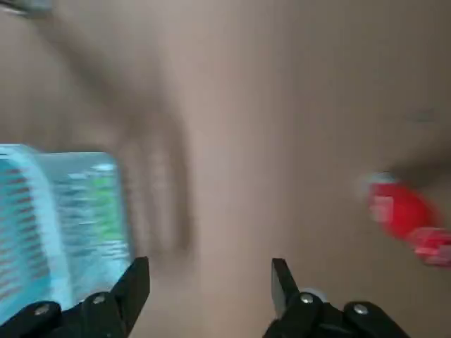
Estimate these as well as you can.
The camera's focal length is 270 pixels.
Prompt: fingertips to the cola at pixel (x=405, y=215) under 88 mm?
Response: No

